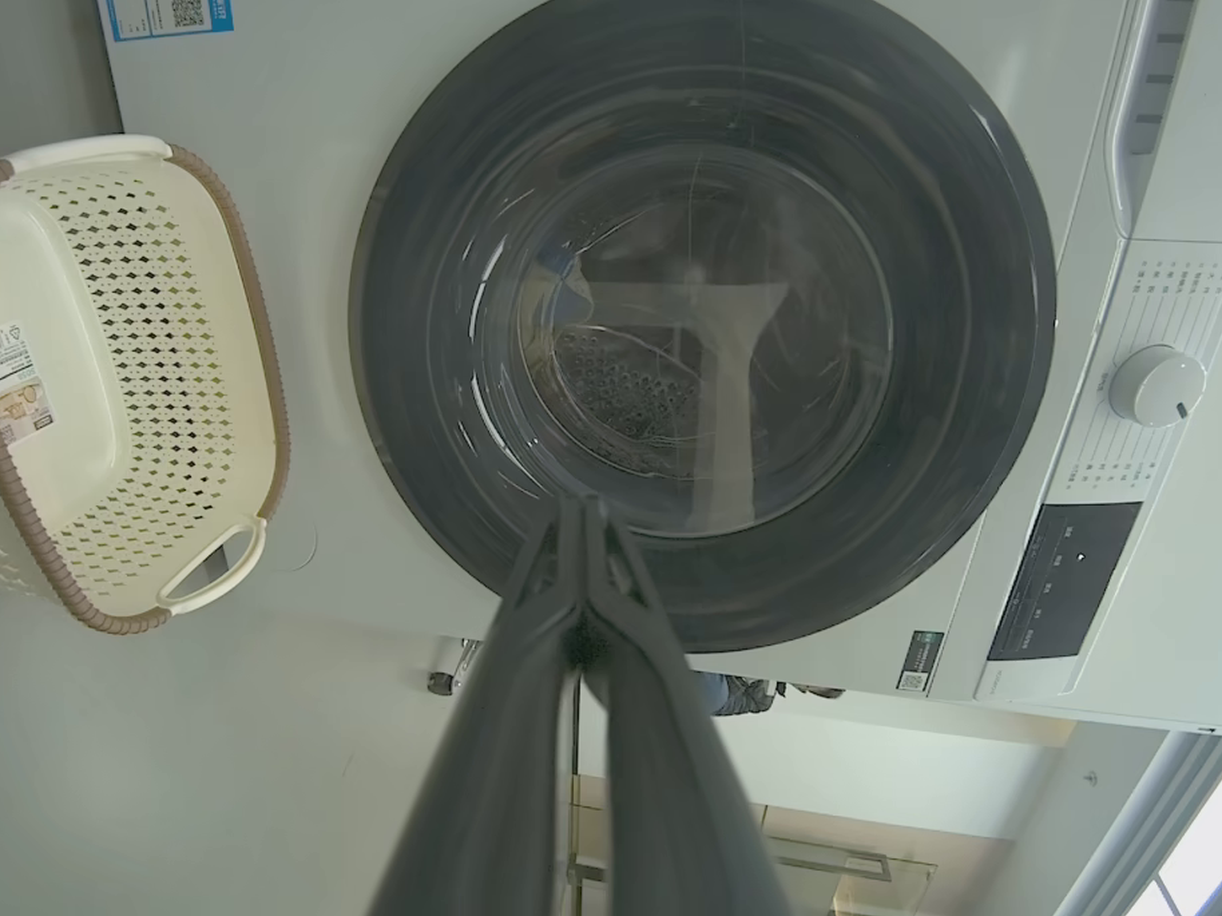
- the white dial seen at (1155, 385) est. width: 2.1 in
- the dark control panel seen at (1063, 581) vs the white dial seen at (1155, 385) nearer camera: the white dial
